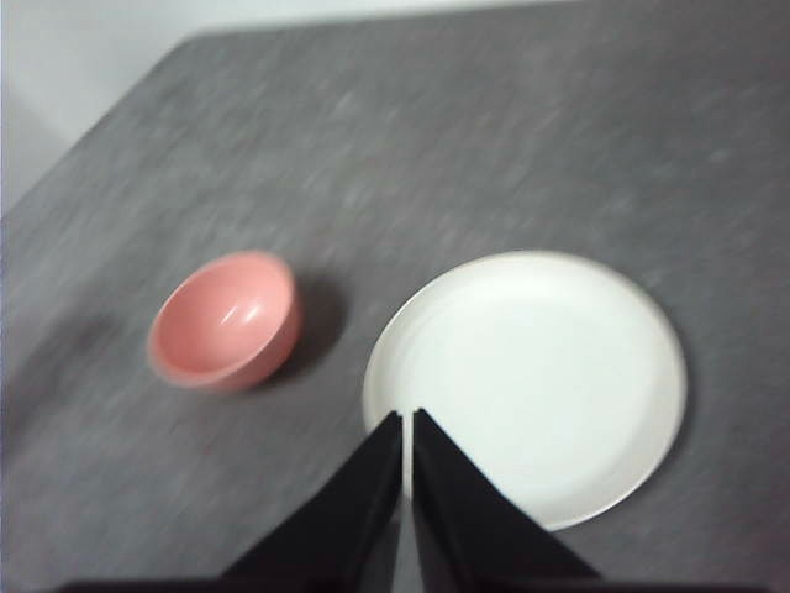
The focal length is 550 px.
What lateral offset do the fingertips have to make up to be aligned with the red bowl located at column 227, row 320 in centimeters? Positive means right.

-15.4

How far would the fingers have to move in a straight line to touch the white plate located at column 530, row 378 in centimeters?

27.0

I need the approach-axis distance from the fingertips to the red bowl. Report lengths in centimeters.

34.0

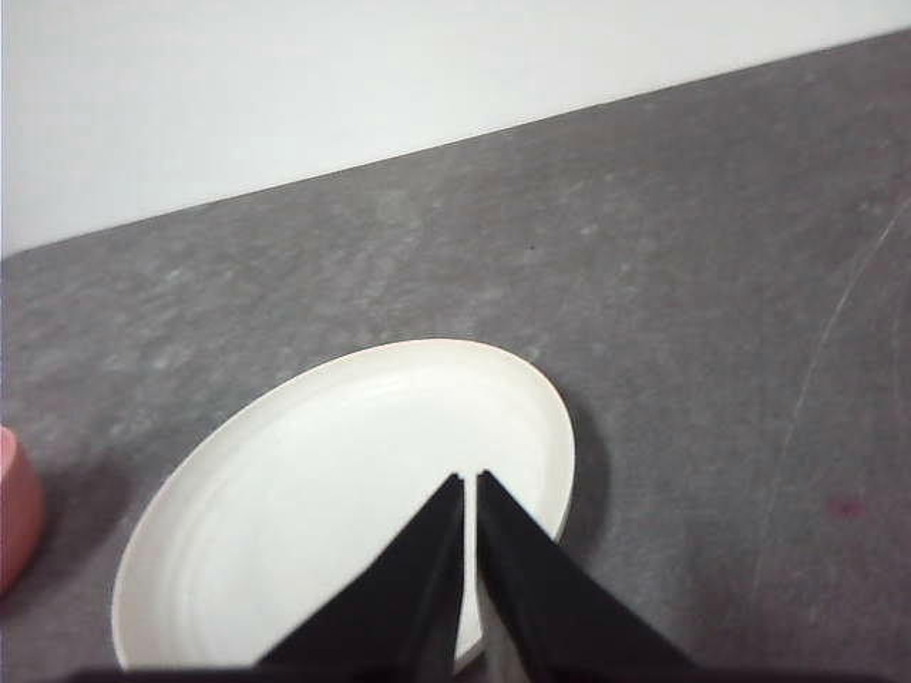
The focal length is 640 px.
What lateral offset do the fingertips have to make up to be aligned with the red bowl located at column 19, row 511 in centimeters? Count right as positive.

-21.7

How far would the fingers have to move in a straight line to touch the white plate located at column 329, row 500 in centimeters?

19.3

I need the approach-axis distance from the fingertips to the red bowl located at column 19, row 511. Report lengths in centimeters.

15.6

